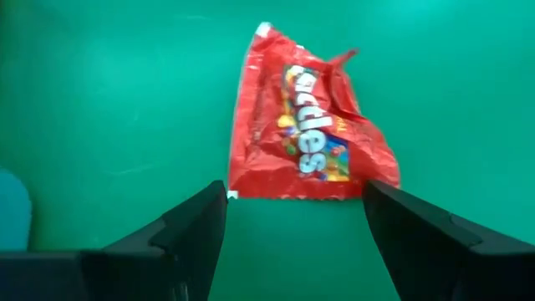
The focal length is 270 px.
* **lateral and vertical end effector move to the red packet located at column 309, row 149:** 7 mm to the right, 16 mm up
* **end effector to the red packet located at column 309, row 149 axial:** 12 mm
